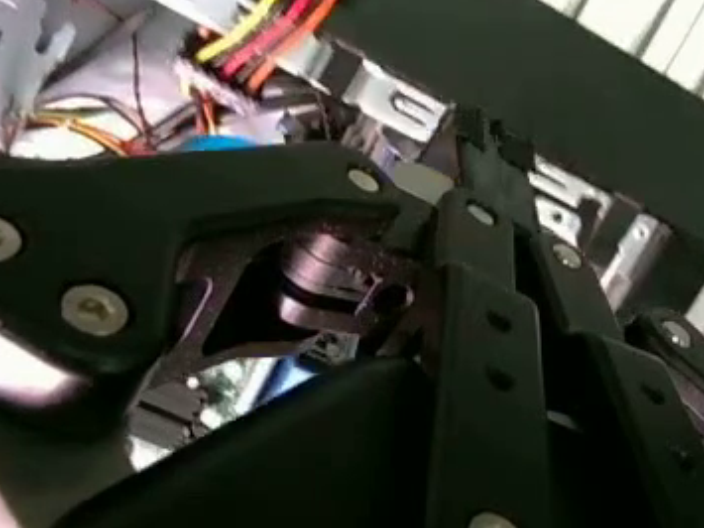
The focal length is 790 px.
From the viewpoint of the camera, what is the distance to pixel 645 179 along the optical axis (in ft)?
0.711

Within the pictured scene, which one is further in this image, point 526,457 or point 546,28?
point 546,28

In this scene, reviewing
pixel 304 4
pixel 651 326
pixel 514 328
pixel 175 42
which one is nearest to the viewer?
pixel 514 328

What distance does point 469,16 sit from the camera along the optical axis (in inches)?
7.91

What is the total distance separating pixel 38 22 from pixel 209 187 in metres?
0.246

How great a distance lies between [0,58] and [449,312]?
276mm

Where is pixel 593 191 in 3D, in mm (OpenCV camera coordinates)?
(71, -21, 224)

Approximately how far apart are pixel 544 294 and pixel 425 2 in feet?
0.360

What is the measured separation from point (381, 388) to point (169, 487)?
28 millimetres

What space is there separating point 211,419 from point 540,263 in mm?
290

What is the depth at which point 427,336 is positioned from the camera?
0.302 ft

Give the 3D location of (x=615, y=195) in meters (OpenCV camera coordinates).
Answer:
(0.077, -0.020, 0.222)

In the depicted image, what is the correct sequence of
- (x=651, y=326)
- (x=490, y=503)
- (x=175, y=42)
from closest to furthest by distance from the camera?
(x=490, y=503), (x=651, y=326), (x=175, y=42)

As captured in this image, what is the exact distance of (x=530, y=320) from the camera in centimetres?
9.5

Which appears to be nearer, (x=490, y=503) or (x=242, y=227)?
(x=490, y=503)

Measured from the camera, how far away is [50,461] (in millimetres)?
71

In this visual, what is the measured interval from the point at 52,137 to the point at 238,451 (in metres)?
0.290

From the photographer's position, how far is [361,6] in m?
0.199

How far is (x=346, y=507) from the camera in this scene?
71 millimetres

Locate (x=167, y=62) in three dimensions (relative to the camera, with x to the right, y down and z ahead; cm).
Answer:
(-8.4, -9.3, 36.3)

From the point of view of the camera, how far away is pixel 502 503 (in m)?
0.068

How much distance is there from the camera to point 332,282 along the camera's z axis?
0.371 ft

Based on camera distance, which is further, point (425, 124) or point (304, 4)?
point (425, 124)
